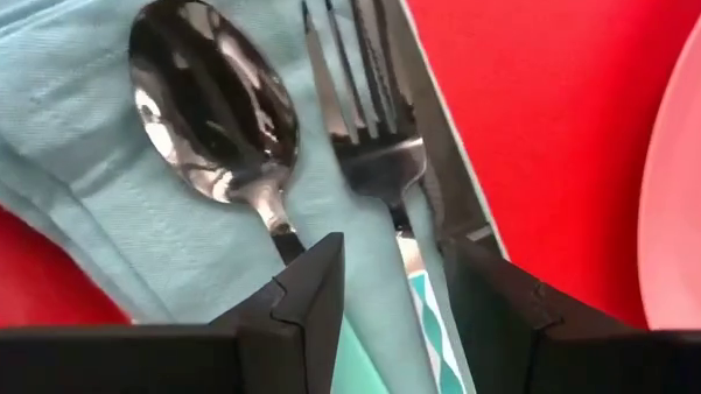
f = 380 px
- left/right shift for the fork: 0.009 metres left
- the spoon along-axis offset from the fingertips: 0.014 metres
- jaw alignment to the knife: 0.017 metres right; 0.012 metres up
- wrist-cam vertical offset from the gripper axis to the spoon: 0.043 metres up
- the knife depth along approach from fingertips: 0.036 metres
